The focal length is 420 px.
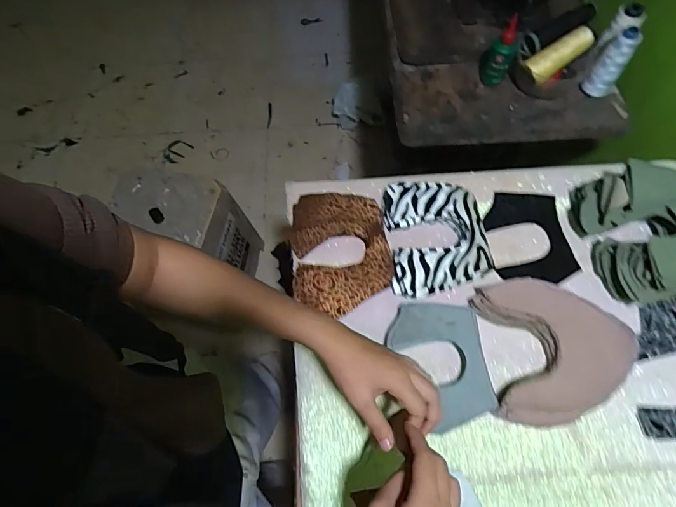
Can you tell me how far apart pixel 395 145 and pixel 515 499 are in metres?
1.31

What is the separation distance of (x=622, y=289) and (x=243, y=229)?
910 millimetres

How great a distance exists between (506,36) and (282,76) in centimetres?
131.6

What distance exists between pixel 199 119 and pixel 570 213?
145.6 cm

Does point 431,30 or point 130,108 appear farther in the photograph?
point 130,108

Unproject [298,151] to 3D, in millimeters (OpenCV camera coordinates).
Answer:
(-150, -391, 1595)

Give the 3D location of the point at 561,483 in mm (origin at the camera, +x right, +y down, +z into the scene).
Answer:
(254, 261, 473)

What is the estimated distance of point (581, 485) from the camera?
0.47 meters

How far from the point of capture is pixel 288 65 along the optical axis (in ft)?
5.89

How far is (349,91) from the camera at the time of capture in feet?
4.98

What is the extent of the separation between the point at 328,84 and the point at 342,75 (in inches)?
2.97

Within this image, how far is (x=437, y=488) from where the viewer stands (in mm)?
328

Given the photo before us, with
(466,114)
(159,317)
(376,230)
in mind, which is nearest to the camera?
(159,317)

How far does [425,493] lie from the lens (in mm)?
318

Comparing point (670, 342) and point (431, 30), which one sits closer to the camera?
point (670, 342)

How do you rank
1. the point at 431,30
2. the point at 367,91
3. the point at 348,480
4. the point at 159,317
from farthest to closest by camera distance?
the point at 367,91 > the point at 431,30 > the point at 348,480 > the point at 159,317

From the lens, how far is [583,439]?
0.49m

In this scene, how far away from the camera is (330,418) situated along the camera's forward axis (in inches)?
20.31

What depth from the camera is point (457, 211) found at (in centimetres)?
58.7

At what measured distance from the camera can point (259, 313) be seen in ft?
1.30

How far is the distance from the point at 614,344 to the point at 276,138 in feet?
4.46

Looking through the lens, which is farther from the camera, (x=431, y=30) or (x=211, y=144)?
(x=211, y=144)

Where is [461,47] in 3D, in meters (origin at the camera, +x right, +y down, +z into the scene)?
(0.221, -0.369, 0.745)
